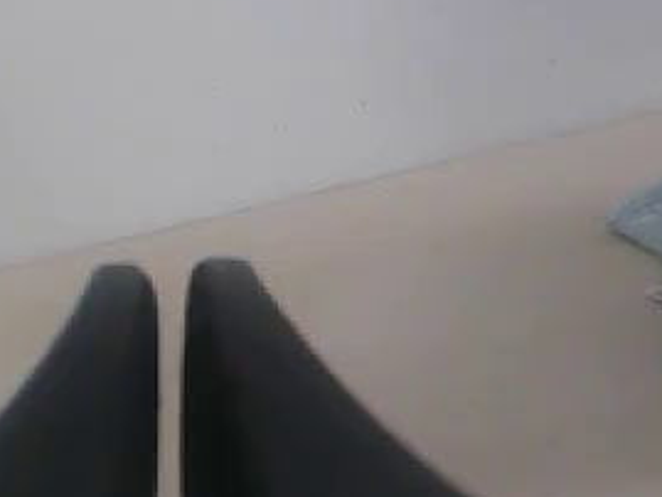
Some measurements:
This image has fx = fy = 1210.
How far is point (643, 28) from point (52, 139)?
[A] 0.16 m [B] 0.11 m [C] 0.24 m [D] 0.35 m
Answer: D
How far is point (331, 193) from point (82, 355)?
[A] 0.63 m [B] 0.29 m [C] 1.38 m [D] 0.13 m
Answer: A
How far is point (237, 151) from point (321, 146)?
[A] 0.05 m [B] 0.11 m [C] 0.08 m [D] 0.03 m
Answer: A
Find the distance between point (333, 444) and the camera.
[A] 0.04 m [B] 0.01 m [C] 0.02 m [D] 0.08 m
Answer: D
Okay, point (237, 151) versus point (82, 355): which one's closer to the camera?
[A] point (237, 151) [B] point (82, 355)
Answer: B
